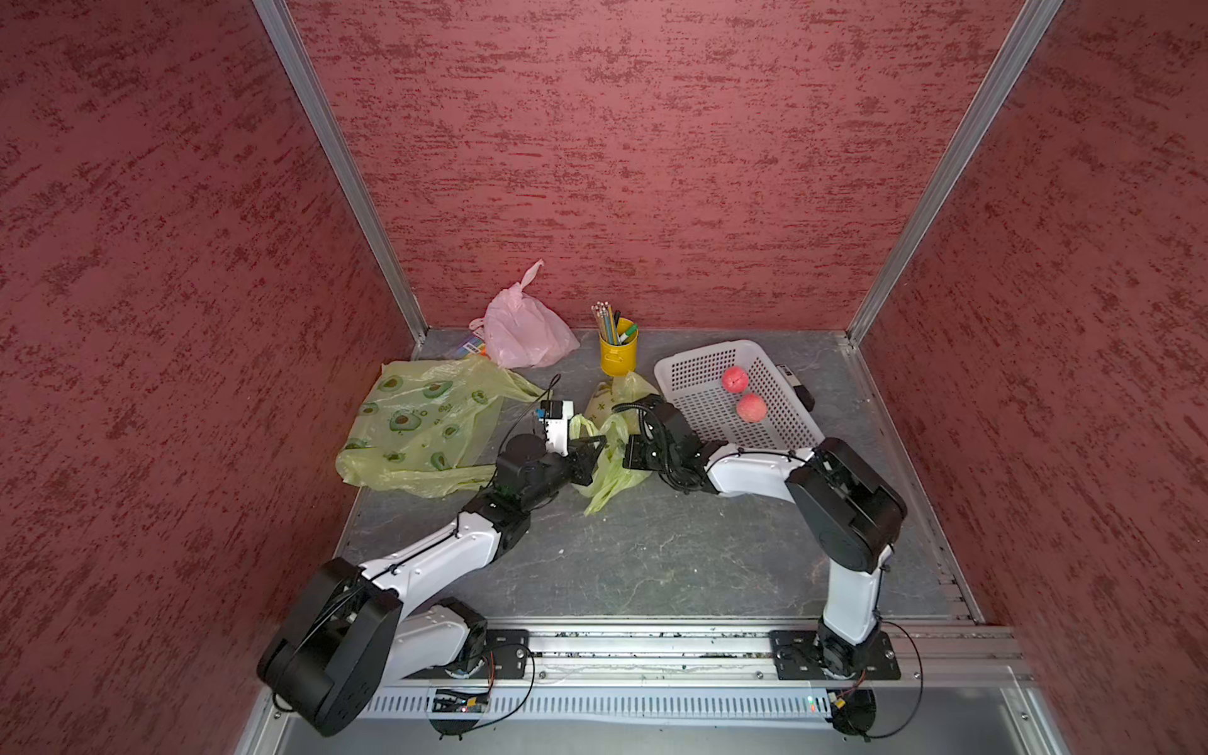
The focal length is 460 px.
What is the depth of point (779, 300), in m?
1.183
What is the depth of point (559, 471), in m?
0.725
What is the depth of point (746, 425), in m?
1.041
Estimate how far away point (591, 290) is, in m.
1.159
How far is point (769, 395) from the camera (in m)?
1.034
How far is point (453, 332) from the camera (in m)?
1.230
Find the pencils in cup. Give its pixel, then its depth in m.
(616, 329), 1.101 m
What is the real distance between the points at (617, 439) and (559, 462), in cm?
18.7
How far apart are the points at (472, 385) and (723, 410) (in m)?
0.590
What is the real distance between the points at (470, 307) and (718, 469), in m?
0.828
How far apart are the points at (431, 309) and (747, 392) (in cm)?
84.5
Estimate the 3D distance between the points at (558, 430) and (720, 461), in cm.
26.3
